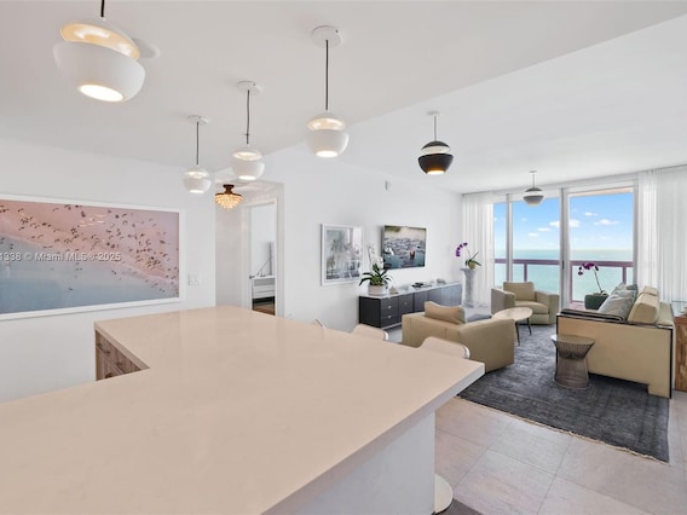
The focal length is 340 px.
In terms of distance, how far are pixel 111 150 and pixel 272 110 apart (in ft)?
6.05

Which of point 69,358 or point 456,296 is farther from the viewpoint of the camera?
point 456,296

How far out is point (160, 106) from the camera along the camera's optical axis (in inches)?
87.0

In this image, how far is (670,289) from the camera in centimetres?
524

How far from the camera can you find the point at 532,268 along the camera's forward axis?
718 centimetres

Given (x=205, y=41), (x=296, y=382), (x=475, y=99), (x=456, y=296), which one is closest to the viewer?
(x=296, y=382)

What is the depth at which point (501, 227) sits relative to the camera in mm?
7597

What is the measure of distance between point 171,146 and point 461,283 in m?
6.57

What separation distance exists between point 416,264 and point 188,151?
4595mm

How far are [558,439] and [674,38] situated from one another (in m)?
2.74

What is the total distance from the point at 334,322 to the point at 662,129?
456 cm

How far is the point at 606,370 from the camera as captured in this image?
3.37 metres

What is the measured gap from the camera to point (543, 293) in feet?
19.3

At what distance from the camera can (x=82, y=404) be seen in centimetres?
114

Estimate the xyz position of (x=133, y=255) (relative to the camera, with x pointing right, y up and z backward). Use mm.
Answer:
(-2050, 18, -3416)

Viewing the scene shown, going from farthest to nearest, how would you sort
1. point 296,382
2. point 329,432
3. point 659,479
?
point 659,479, point 296,382, point 329,432

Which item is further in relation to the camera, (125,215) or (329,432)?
(125,215)

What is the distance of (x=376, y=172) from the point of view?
5805 mm

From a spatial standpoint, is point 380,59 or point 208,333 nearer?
point 380,59

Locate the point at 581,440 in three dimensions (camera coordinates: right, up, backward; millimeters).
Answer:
(1714, -1318, -2406)

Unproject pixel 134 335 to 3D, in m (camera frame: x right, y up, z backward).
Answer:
(-1.21, -0.45, -2.02)

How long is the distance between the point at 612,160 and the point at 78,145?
6553 millimetres

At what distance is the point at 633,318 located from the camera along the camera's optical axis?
10.6 ft
